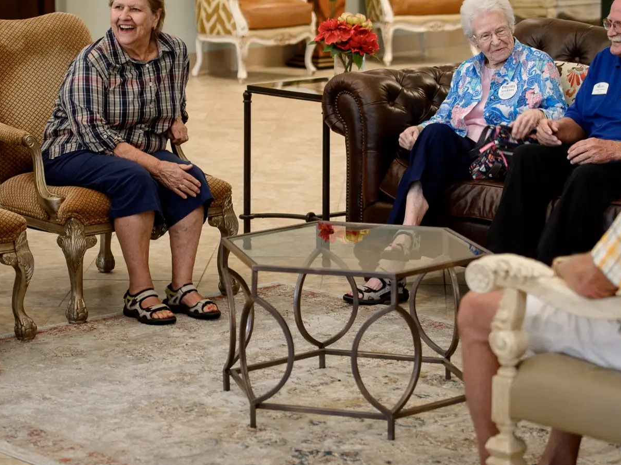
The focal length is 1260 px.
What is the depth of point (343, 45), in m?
5.227
